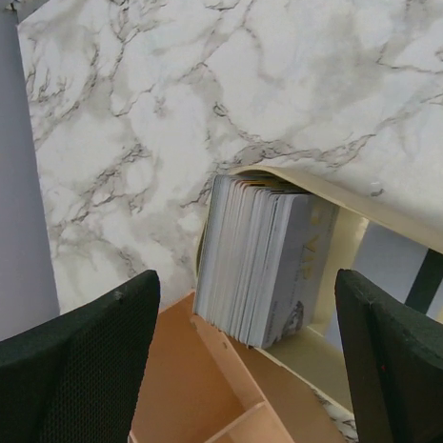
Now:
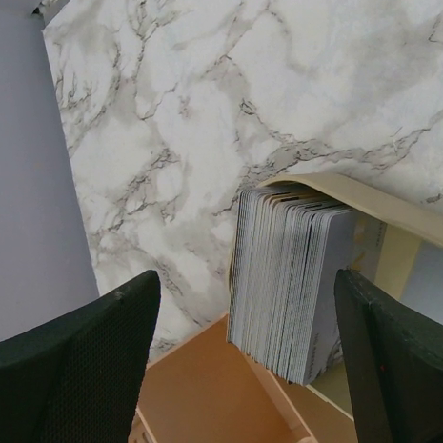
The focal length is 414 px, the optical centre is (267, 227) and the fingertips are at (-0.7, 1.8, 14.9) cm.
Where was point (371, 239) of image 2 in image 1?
[324, 224]
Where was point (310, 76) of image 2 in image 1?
[277, 86]
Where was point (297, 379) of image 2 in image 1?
[257, 344]
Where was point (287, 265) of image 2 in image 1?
[252, 242]
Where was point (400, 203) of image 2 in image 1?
[351, 195]
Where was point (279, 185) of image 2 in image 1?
[248, 174]
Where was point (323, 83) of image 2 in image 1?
[288, 92]
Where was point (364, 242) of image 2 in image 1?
[319, 225]
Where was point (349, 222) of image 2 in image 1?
[307, 206]
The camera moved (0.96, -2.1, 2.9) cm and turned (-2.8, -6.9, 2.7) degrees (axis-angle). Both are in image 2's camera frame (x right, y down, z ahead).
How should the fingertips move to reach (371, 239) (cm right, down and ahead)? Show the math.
Match in image 1: (324, 224)
Lens distortion: small
Corrected for the turn = (324, 224) rotated by (2.8, 6.9, -2.7) degrees = (375, 199)
Disparity in y = 199 − 239 = -40 px
Pixels from centre = 199 − 227 = -28 px
Depth = (focal length × move down − pixels from centre × move ahead) ÷ disparity = (414 × (-2.1) − (-28) × 2.9) ÷ (-40) = (-869.4 − (-81.2)) ÷ (-40) = -788.2 ÷ (-40) = 19.7 cm
Right of the camera = (x − centre x) × depth ÷ focal length = (371 − 267) × 19.7 ÷ 414 = 4.9 cm
Down from the camera = (y − centre y) × depth ÷ focal length = (239 − 227) × 19.7 ÷ 414 = 0.6 cm
Offset = (right, down, depth) − fingertips = (4.9, 0.6, 19.7) − (-0.7, 1.8, 14.9) = (5.6, -1.2, 4.8) cm
Between the fingers? no
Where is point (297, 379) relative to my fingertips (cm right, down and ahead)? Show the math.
Match in image 1: (257, 344)
Lens distortion: small
Corrected for the turn = (257, 344) rotated by (2.8, 6.9, -2.7) degrees = (312, 322)
Disparity in y = 322 − 379 = -57 px
Pixels from centre = 322 − 227 = 95 px
Depth = (focal length × move down − pixels from centre × move ahead) ÷ disparity = (414 × (-2.1) − 95 × 2.9) ÷ (-57) = (-869.4 − 275.5) ÷ (-57) = -1144.9 ÷ (-57) = 20.1 cm
Right of the camera = (x − centre x) × depth ÷ focal length = (297 − 267) × 20.1 ÷ 414 = 1.5 cm
Down from the camera = (y − centre y) × depth ÷ focal length = (379 − 227) × 20.1 ÷ 414 = 7.4 cm
Offset = (right, down, depth) − fingertips = (1.5, 7.4, 20.1) − (-0.7, 1.8, 14.9) = (2.2, 5.6, 5.2) cm
Between the fingers? no
